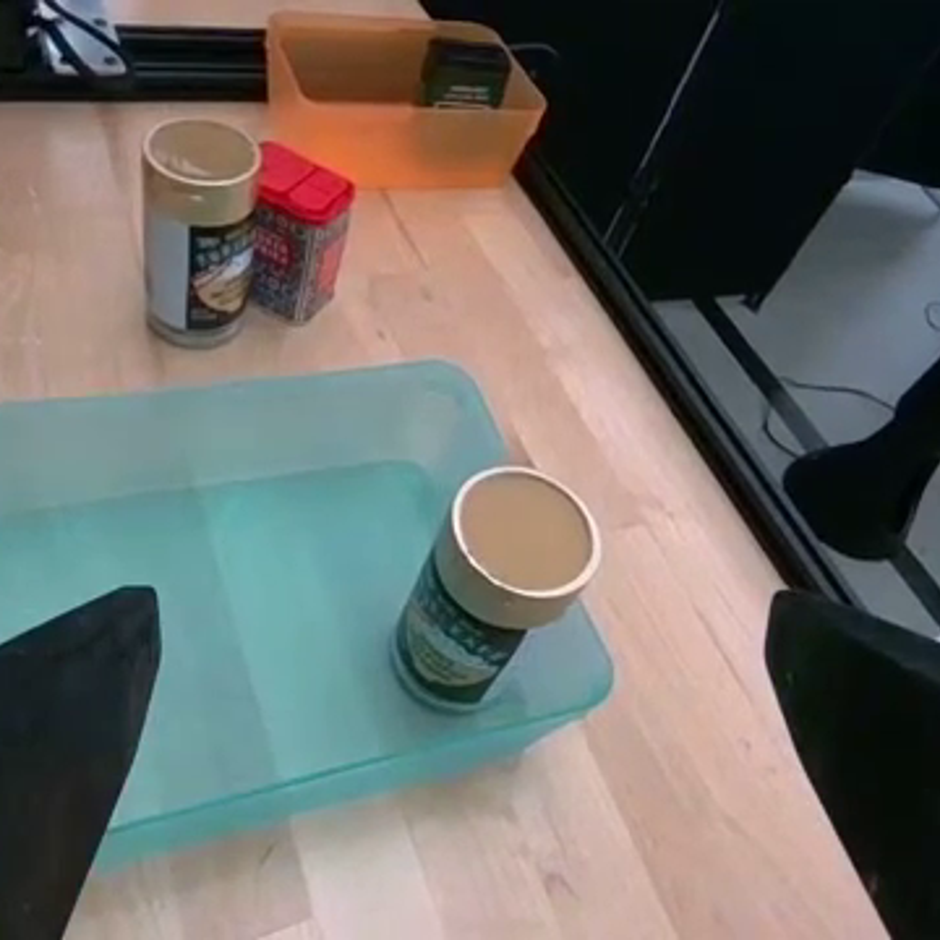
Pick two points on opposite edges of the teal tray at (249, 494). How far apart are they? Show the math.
Physical size ≈ 18.8 cm
Edge pixels: (232, 384), (277, 821)
Size in the image = √((277 - 232)² + (821 - 384)²) = 439 px
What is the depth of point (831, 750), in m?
0.093
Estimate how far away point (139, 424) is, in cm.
38.1
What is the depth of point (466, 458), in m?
0.423
